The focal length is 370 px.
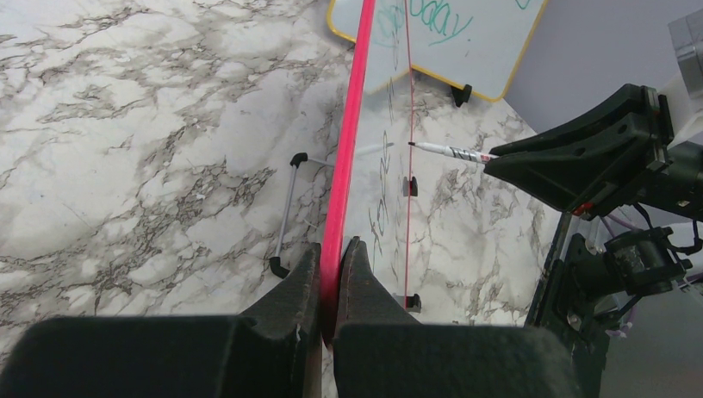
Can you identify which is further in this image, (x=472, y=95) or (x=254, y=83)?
(x=472, y=95)

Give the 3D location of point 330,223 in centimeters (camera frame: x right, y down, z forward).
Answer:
(-0.7, 0.8, 12.4)

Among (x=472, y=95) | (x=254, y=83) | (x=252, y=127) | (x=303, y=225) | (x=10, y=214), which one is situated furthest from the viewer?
(x=472, y=95)

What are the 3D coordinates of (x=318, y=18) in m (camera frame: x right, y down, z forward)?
(-0.054, -0.291, 0.602)

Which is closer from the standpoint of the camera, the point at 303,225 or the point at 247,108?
the point at 303,225

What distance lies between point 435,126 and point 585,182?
1.117ft

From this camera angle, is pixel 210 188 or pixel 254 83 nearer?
pixel 210 188

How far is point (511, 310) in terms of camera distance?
1.682ft

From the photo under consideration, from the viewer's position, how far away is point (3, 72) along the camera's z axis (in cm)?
33.7

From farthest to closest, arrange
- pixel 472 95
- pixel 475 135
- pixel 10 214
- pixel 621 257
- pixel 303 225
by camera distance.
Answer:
pixel 472 95, pixel 475 135, pixel 621 257, pixel 303 225, pixel 10 214

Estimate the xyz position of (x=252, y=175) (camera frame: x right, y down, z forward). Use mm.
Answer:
(-109, -26, 412)

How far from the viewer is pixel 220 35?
48.4cm

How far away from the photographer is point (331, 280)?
104 millimetres

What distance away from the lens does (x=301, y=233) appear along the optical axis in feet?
1.340

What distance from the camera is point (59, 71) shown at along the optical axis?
361mm

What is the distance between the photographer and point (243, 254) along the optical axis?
0.367m

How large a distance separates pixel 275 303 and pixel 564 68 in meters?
0.828

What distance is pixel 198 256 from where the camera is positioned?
34.6 centimetres

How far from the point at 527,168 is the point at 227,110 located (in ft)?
1.073

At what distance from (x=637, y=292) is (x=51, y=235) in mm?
681

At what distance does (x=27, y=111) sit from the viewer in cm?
33.1

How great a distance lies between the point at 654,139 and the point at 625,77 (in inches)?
21.97

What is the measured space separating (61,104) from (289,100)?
241 millimetres
